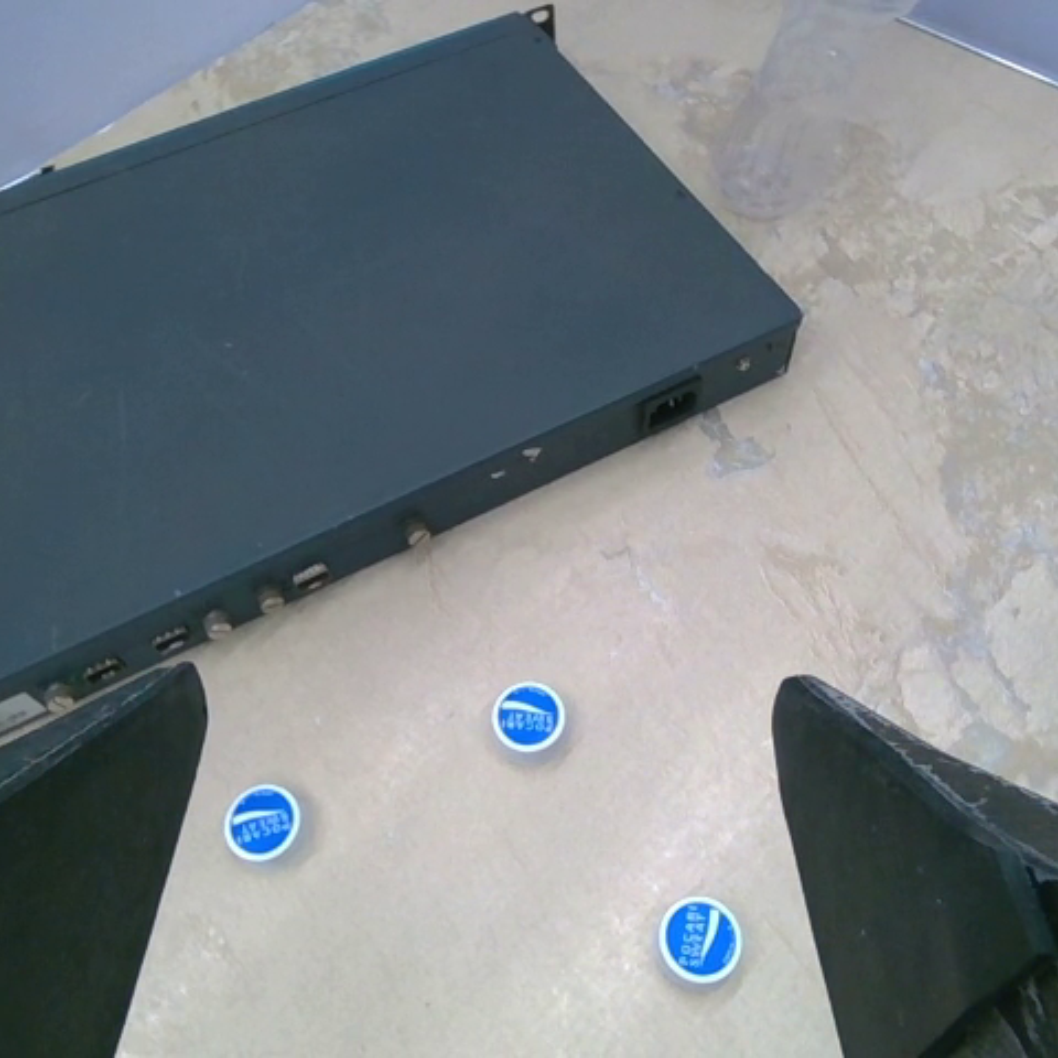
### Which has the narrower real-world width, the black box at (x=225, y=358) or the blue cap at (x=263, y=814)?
The blue cap.

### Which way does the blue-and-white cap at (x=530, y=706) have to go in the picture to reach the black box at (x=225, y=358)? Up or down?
Up.

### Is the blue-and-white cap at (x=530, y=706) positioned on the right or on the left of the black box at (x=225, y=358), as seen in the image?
Right.

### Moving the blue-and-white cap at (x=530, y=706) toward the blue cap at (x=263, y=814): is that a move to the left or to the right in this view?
Left.

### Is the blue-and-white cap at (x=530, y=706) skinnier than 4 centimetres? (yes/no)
Yes.

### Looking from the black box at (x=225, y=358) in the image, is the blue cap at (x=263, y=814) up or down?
Down.

